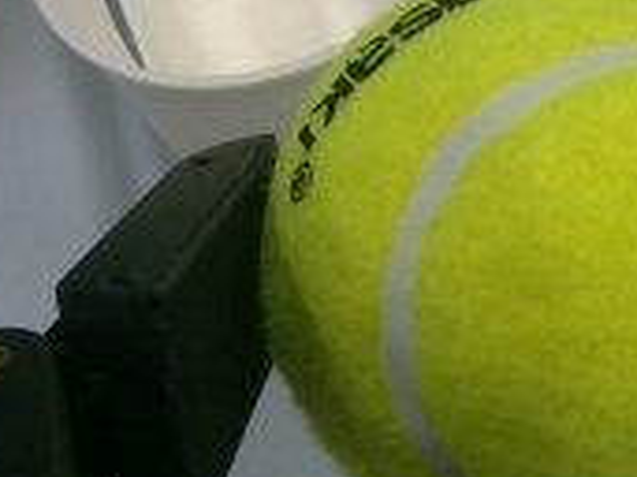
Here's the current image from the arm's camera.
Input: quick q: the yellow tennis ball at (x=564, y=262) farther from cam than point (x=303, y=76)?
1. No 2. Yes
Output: 1
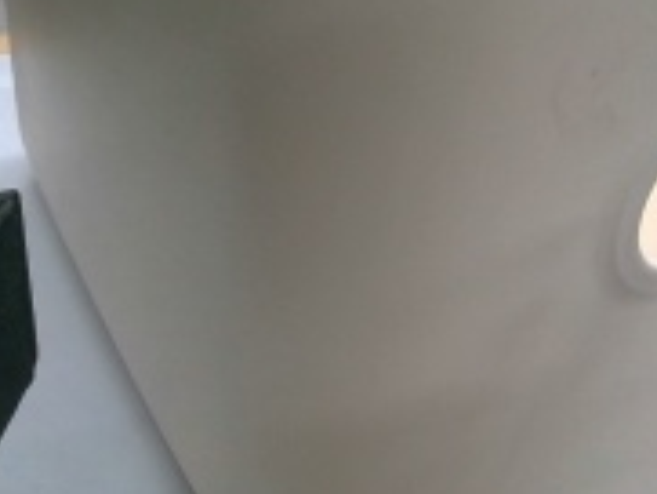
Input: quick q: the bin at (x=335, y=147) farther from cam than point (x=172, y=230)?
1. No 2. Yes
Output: 1
